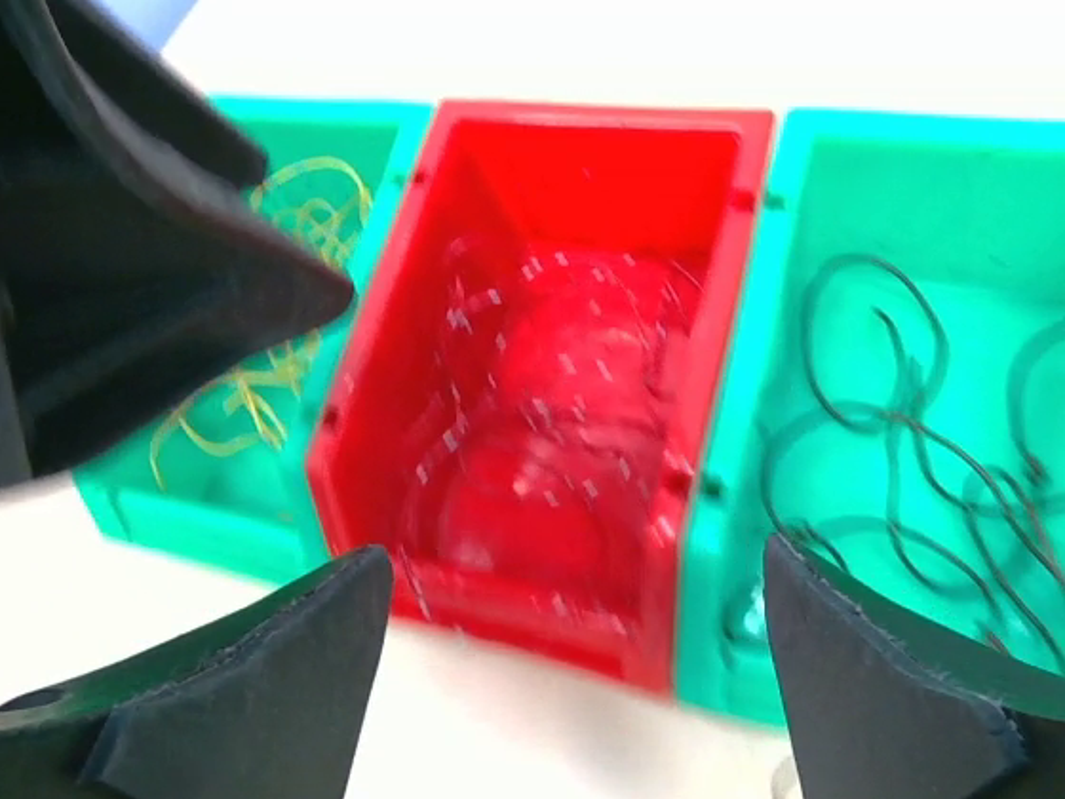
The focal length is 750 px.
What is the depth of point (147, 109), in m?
0.158
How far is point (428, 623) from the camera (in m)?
0.246
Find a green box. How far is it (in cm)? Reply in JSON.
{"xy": [210, 508], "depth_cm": 26.8}
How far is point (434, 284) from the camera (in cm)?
27.1
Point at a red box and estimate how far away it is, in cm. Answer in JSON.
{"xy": [510, 436], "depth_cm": 29.8}
